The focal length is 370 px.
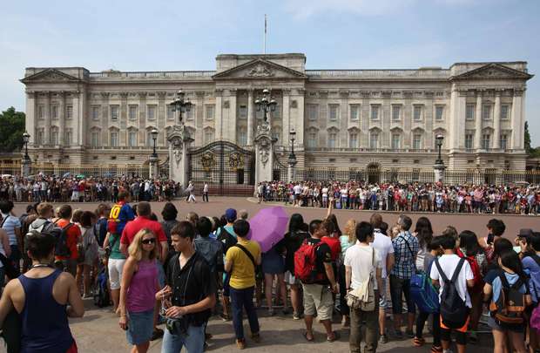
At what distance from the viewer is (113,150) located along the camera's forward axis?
57.2 meters

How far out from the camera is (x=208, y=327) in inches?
239

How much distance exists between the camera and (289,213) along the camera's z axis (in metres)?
19.2

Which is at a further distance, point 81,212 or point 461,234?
point 81,212

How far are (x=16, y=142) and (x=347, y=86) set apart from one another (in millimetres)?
70651

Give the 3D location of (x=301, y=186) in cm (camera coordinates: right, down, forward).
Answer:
(212, 70, 2489)

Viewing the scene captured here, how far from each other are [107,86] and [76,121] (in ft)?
23.2

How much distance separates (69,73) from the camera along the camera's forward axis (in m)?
56.2

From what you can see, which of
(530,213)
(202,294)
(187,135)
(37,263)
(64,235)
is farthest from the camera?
(187,135)

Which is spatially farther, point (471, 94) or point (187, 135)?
point (471, 94)

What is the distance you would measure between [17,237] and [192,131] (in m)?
50.6

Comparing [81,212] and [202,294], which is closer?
[202,294]

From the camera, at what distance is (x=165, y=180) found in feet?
89.9

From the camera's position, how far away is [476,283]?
4.95 metres

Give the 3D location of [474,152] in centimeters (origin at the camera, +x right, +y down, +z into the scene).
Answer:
(2846, -340, 5197)

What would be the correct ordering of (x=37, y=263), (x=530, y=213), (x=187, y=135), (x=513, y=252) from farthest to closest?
(x=187, y=135)
(x=530, y=213)
(x=513, y=252)
(x=37, y=263)

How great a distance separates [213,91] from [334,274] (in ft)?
174

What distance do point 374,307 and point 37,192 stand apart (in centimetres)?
2578

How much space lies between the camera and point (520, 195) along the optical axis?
76.3ft

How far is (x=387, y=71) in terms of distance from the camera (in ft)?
177

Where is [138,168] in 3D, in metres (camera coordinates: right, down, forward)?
(-18.95, -1.13, 53.56)

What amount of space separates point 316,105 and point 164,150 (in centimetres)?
2372

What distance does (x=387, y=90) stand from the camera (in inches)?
2126
